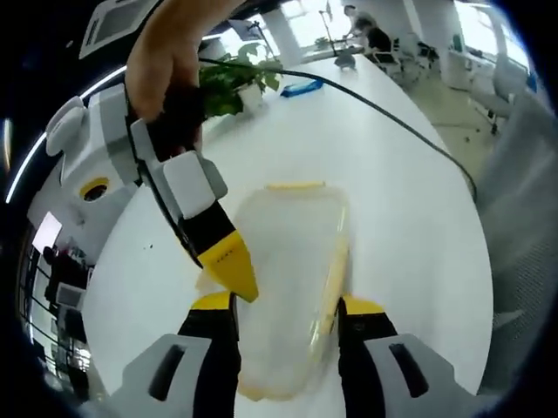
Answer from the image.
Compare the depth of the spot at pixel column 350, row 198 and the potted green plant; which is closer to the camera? Out of the spot at pixel column 350, row 198 and the potted green plant, closest to the camera is the spot at pixel column 350, row 198.
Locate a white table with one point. column 392, row 200
